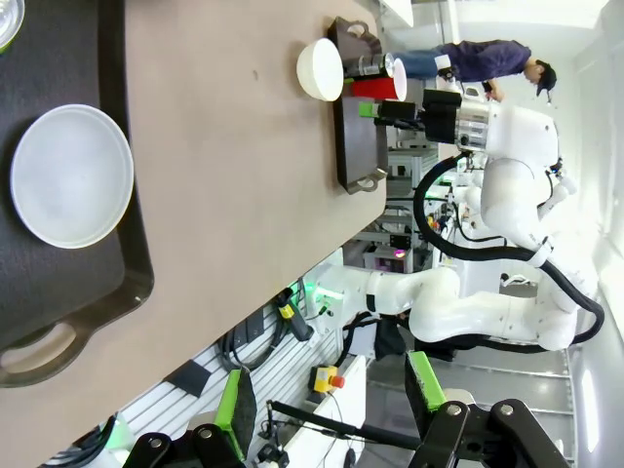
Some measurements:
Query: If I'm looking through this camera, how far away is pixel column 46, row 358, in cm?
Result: 23.6 cm
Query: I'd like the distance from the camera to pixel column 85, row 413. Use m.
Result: 0.287 m
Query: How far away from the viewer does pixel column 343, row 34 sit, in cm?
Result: 69.1 cm
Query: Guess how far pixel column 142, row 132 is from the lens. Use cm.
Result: 33.2 cm
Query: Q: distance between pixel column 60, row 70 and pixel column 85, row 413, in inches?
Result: 13.4 in
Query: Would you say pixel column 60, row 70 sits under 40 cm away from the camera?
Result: yep
